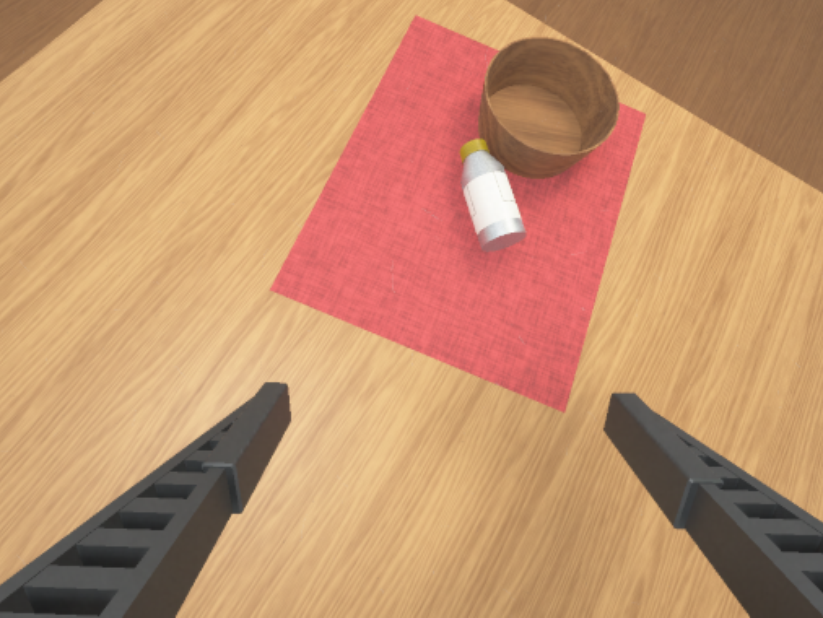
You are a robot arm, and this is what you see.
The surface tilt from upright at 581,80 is 9°.
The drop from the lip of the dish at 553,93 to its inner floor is 5.5 cm.
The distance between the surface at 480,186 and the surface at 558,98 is 19.7 cm.
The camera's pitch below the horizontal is 75°.
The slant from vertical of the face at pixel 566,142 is 90°.
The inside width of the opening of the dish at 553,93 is 14.4 cm.
